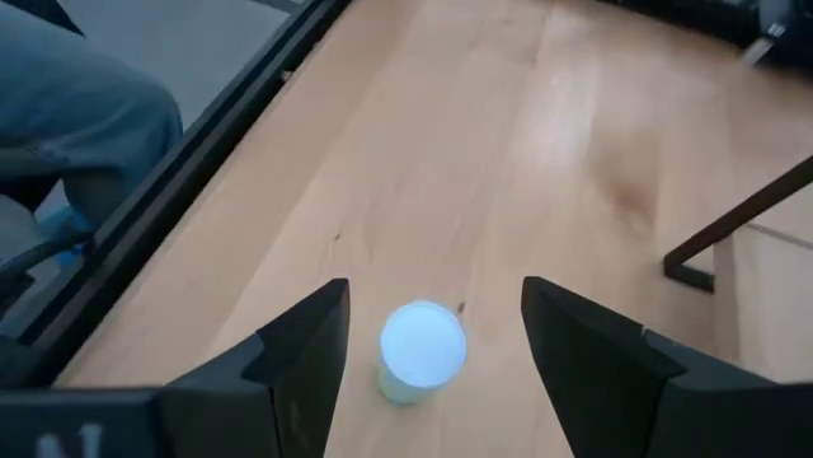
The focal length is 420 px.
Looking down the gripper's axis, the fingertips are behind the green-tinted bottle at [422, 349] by 0.8 cm.
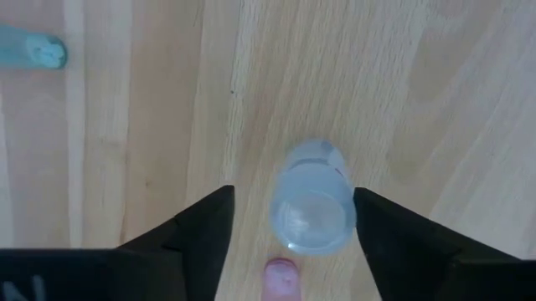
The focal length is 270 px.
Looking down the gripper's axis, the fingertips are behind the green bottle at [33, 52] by 8.7 cm.
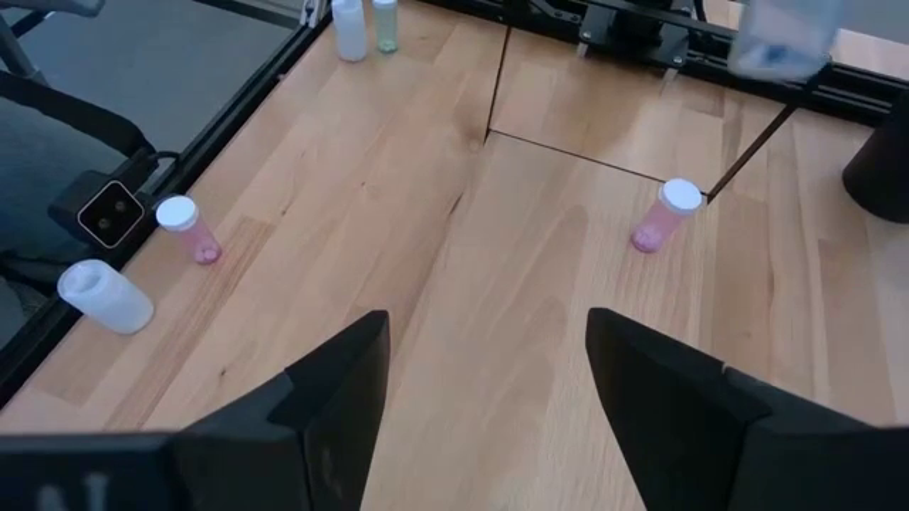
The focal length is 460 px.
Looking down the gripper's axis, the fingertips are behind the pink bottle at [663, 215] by 21.5 cm.
